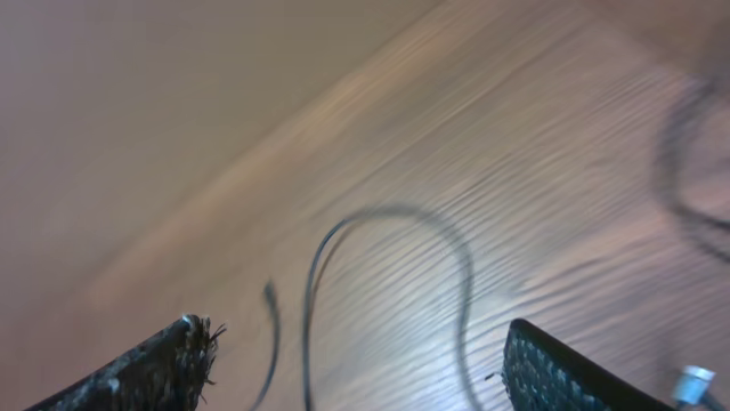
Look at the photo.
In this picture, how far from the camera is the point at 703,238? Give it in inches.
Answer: The point at 703,238 sits about 12.5 inches away.
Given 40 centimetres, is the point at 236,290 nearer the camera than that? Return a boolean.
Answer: false
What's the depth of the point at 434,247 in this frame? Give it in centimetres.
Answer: It's 41.2 centimetres away.
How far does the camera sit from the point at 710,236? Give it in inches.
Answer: Somewhere near 12.5 inches.
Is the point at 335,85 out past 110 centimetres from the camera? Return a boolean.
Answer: false
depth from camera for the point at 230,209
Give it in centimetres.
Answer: Estimated at 55.5 centimetres.
